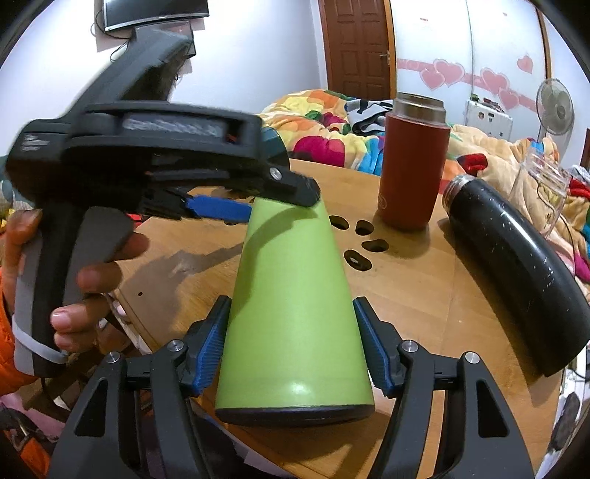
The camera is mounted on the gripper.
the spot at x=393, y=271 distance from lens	17cm
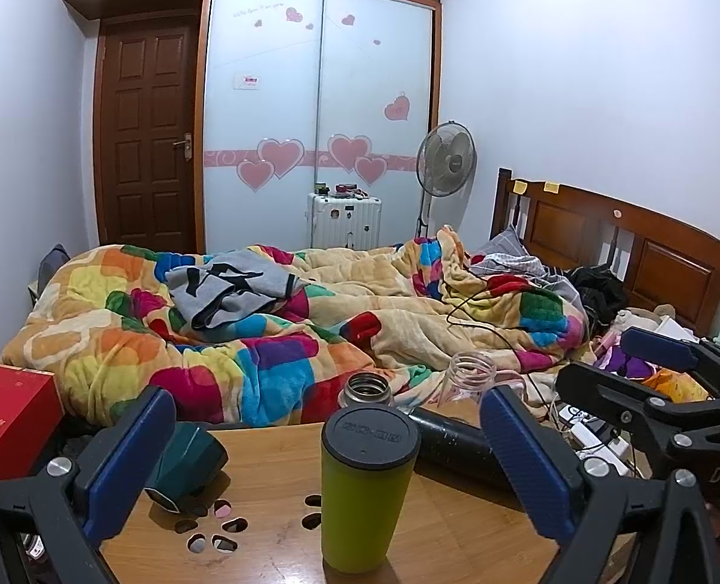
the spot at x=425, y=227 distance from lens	244cm
